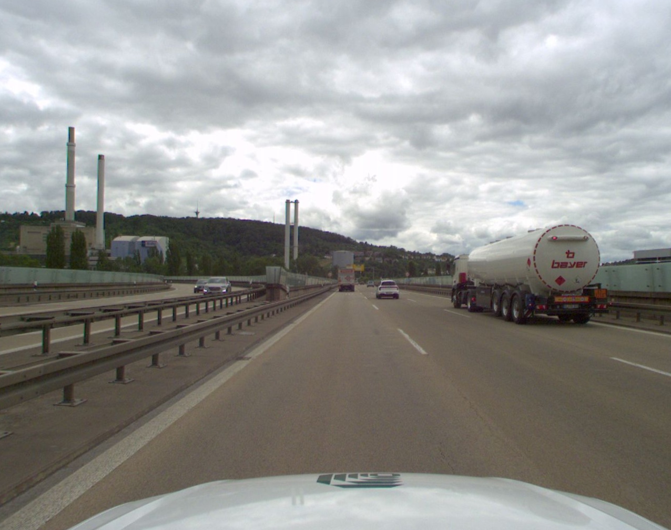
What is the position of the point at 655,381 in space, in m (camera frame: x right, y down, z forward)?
(4.72, 1.70, 7.31)

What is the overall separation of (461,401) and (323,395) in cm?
185

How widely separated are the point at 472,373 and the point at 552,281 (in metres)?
9.18

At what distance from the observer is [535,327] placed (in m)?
16.4

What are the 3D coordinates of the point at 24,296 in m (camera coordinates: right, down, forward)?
(-17.98, 1.82, 30.18)

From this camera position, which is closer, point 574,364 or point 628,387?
point 628,387

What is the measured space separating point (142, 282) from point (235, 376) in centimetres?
5598

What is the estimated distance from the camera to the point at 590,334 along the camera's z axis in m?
13.9

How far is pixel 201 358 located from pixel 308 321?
33.9ft

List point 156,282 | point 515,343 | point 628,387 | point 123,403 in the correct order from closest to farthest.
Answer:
point 123,403
point 628,387
point 515,343
point 156,282

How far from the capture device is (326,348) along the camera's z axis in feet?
38.0

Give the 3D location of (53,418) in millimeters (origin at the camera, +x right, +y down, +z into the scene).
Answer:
(-2929, 1587, 5385)

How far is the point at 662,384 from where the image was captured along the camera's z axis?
23.2ft

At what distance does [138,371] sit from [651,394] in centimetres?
745

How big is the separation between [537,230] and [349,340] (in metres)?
9.35

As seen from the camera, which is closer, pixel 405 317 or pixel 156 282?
pixel 405 317

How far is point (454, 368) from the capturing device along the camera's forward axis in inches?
343

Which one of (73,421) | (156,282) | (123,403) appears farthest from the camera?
(156,282)

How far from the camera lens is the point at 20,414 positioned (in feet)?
17.9

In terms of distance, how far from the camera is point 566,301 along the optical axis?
51.2ft

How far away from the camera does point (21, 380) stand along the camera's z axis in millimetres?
4649

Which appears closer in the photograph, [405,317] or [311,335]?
[311,335]

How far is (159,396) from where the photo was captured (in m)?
6.65
